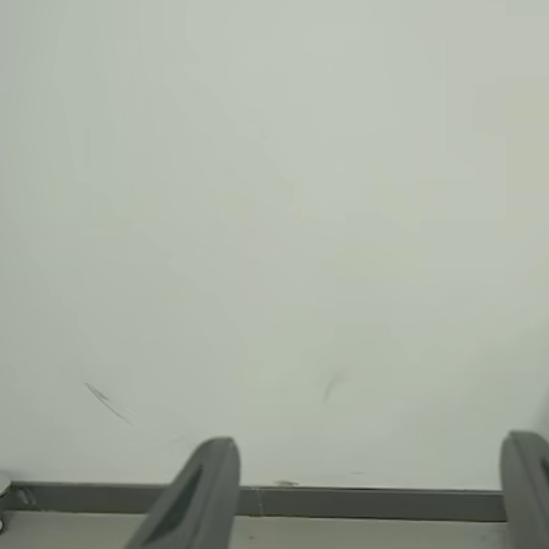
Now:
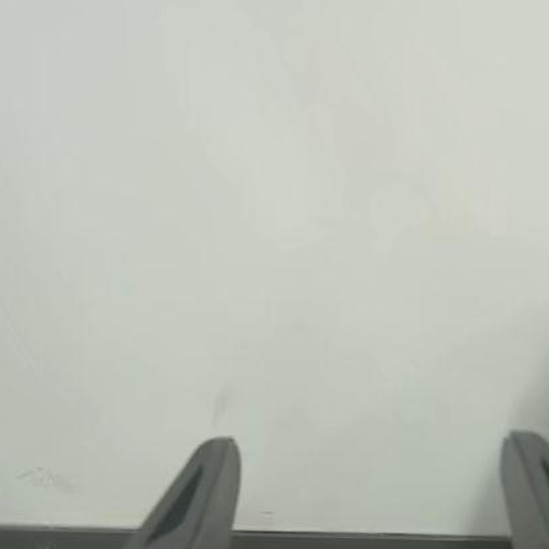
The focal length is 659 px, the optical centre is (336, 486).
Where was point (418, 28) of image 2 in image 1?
[488, 134]
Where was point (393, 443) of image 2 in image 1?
[457, 417]
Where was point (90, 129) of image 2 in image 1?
[261, 194]
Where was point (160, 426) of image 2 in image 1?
[283, 404]
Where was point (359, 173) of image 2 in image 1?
[444, 224]
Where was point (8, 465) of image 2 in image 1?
[162, 435]
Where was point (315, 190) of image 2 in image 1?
[412, 235]
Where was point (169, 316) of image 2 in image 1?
[300, 322]
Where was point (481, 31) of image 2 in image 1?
[529, 135]
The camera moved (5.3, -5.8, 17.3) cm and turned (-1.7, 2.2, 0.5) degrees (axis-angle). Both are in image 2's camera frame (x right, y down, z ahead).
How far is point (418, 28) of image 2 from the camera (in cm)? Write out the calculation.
In image 1: (488, 134)
Lens distortion: too large to triangulate
Estimated depth ≈ 31.9 cm
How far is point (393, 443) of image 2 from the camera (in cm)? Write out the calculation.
In image 1: (457, 417)
Lens distortion: small
Corrected for the turn = (457, 417) rotated by (1.7, -2.2, -0.5) degrees = (431, 397)
Parallax in y = 397 − 443 = -46 px
Pixels from centre = 397 − 486 = -89 px
Depth = (focal length × move down − pixels from centre × move ahead) / parallax = (659 × (-5.8) − (-89) × 17.3) / (-46) = (-3822.2 − (-1539.7)) / (-46) = -2282.5 / (-46) = 49.6 cm
